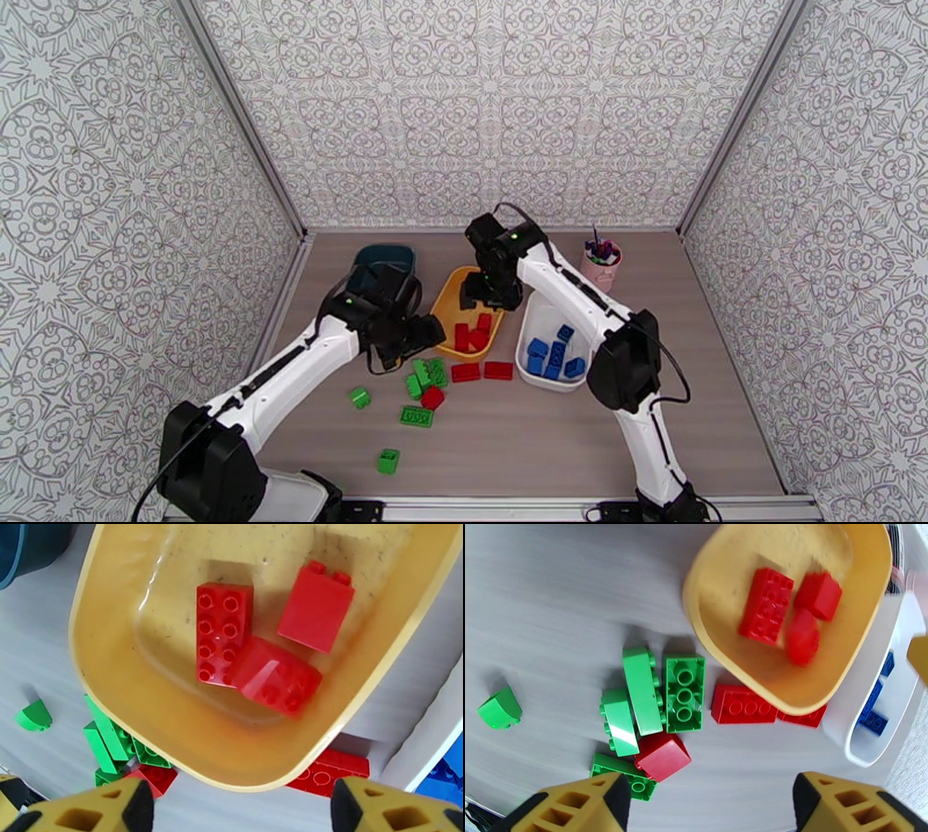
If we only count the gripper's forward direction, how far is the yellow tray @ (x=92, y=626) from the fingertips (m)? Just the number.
0.120

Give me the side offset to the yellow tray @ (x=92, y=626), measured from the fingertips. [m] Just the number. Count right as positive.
-0.102

